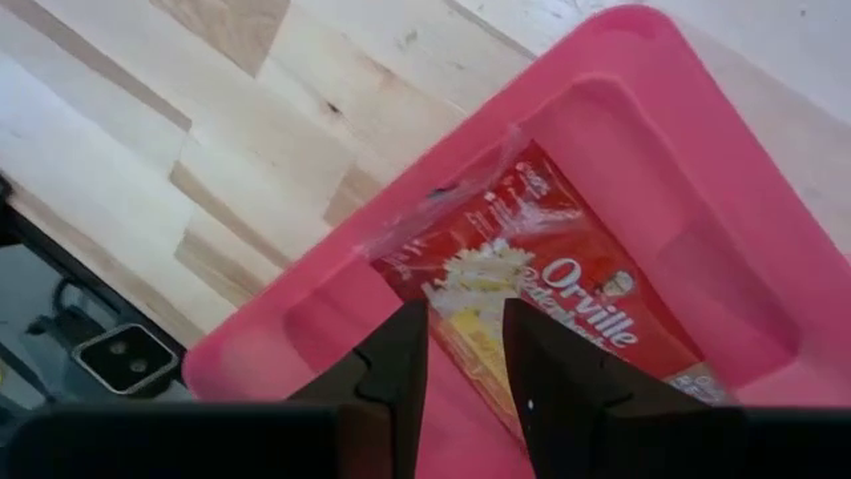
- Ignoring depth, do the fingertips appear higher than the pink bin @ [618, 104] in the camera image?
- No
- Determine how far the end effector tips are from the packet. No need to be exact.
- 0.10 metres
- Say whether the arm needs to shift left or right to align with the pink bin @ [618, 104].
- Right
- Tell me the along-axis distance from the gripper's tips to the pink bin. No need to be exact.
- 0.12 metres
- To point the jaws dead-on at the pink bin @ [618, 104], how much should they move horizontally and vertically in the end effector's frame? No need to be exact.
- 0.08 metres right, then 0.04 metres up
